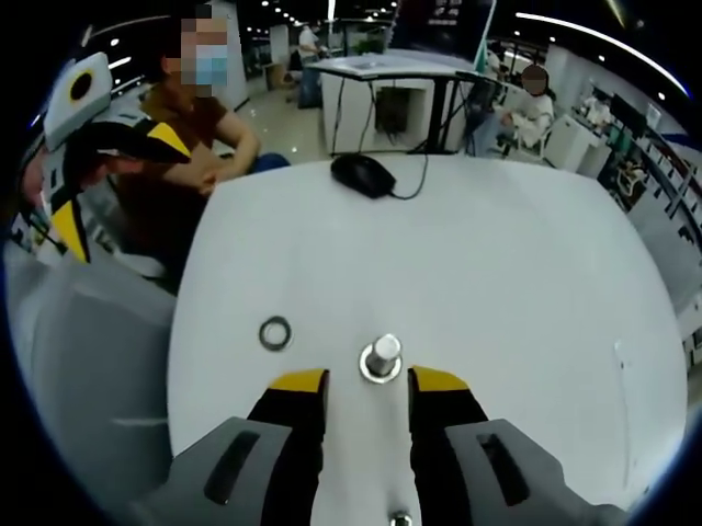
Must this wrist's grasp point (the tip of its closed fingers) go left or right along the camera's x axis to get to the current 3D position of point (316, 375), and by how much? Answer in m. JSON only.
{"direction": "left", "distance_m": 0.023}

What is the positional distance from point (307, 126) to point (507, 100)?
215.5 centimetres

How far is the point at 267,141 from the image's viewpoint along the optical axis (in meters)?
2.163

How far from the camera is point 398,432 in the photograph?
0.516 feet

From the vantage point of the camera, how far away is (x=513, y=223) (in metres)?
0.300

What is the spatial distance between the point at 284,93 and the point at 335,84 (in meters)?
3.399

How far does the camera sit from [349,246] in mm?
272

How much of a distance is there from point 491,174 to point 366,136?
160.2 centimetres

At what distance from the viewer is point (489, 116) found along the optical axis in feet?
4.123

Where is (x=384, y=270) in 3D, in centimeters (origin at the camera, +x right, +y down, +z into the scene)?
(2.7, 0.3, 25.2)

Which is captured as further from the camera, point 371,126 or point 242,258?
point 371,126

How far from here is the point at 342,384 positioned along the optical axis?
0.184 m

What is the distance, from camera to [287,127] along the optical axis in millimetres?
2387

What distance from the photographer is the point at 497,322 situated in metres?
0.212

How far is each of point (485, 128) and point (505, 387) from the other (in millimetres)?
1803

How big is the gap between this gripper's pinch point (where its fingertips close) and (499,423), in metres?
0.086

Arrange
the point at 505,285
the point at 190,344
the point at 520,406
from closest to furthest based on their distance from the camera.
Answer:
1. the point at 520,406
2. the point at 190,344
3. the point at 505,285

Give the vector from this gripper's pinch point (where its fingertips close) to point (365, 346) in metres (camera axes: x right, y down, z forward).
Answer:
(0.002, 0.011, 0.078)

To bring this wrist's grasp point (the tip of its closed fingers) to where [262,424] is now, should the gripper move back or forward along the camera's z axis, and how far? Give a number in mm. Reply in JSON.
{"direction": "back", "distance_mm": 70}

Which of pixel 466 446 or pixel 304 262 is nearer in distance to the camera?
pixel 466 446

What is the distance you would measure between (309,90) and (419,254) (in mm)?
3491

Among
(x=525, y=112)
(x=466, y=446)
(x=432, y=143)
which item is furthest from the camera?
(x=525, y=112)

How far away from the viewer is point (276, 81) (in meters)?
3.324

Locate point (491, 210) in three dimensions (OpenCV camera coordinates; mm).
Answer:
(206, -88, 314)

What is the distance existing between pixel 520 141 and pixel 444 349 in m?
1.924

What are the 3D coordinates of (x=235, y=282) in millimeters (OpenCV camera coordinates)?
(-145, 17, 244)
